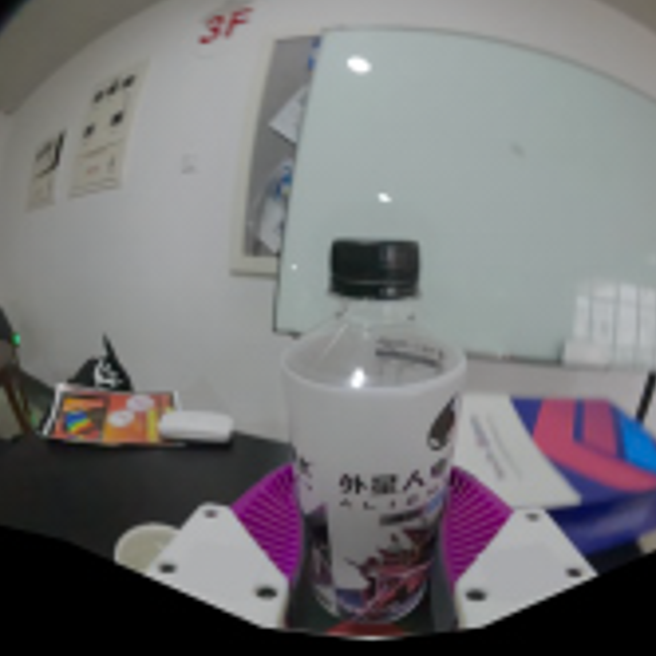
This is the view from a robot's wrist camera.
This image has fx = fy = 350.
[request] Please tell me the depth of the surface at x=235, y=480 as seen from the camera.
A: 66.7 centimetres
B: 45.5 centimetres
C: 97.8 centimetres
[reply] B
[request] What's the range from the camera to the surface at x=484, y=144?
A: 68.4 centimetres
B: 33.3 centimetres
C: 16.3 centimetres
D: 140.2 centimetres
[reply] A
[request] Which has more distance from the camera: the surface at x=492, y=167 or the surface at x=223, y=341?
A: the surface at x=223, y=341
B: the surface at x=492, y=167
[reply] A
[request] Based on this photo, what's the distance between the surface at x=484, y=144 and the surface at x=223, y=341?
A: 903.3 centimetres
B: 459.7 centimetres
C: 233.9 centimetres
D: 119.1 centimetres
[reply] D
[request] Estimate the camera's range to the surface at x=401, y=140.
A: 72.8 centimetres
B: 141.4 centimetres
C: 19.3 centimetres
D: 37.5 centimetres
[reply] A
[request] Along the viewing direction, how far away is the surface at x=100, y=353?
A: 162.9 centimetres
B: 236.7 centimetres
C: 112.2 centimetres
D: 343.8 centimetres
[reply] A
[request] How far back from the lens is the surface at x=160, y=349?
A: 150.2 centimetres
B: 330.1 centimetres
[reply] A
